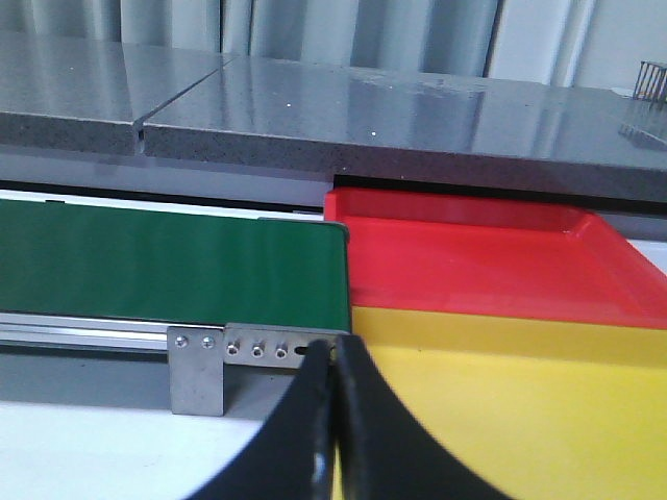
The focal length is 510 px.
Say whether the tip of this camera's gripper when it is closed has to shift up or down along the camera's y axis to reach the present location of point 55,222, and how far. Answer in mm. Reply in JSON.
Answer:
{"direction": "up", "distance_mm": 44}

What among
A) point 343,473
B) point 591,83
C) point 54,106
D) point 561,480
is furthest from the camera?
point 591,83

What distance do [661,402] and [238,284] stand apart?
0.316 meters

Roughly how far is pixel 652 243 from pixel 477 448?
1.443ft

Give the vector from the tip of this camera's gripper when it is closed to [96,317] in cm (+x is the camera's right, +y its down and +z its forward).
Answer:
(-14.0, 1.5, 18.7)

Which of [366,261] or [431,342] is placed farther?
[366,261]

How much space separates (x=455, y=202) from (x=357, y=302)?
0.260 meters

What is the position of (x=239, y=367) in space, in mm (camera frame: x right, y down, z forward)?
(-63, 89, 354)

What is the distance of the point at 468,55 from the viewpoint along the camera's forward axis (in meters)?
1.172

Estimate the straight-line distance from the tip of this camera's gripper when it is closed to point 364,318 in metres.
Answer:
0.289

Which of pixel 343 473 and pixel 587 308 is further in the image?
pixel 587 308

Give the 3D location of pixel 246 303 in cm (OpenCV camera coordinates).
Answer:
(-5.4, 4.2, 32.7)

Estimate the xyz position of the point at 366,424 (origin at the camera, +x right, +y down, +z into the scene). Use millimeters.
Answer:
(5, 28, 78)

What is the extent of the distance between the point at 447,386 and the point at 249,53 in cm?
97.9

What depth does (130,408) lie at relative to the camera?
0.333 m

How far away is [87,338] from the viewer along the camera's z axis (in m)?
0.305

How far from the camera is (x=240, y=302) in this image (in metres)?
0.328

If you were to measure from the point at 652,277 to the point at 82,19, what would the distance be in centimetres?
121.4

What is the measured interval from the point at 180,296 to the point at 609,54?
1.138 metres

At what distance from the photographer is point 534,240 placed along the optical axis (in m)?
0.607

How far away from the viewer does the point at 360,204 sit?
0.619 m

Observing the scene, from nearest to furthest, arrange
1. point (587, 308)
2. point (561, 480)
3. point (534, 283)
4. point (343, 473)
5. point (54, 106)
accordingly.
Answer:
point (343, 473) → point (561, 480) → point (587, 308) → point (534, 283) → point (54, 106)

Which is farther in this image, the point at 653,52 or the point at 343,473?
the point at 653,52

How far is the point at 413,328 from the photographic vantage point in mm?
404

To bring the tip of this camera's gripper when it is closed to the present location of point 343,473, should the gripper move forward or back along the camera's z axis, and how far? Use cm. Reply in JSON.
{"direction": "back", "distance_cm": 3.1}

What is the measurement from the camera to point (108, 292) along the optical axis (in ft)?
1.070

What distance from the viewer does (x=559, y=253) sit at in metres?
0.579
